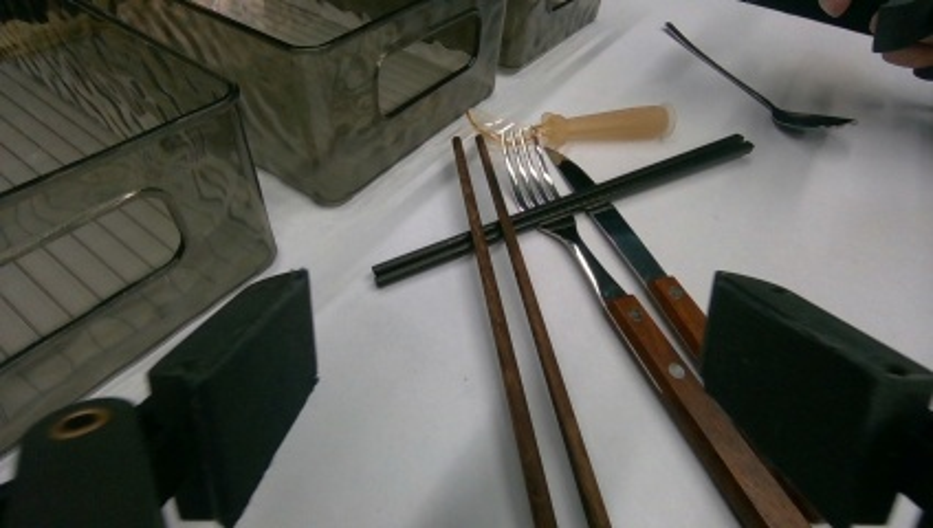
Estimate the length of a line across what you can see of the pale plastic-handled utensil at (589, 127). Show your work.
Physical size ~ 12.0 cm
Endpoints: (476, 129), (674, 126)
Size in the image = sqrt((674 - 476)**2 + (129 - 126)**2) = 198 px
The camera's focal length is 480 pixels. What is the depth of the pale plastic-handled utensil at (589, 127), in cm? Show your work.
Distance = focal length * physical size / size in the image = 480 * 12.0 / 198 = 29.1 cm
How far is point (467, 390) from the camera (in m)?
0.170
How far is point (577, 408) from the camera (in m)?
0.169
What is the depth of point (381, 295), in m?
0.194
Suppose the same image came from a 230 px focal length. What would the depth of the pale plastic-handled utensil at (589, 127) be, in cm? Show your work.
Distance = focal length * physical size / size in the image = 230 * 12.0 / 198 = 13.9 cm
